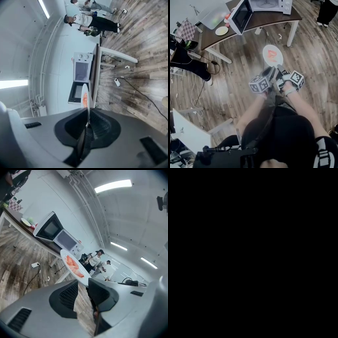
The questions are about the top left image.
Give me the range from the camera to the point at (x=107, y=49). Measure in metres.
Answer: 0.527 m
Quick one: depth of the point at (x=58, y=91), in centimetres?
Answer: 261.2 cm
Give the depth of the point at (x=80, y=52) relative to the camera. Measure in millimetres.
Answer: 559 mm
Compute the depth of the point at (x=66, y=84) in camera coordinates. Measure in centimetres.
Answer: 260.8 cm
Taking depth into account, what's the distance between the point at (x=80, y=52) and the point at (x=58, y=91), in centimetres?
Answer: 249.3 cm
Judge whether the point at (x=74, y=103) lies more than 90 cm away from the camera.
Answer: No
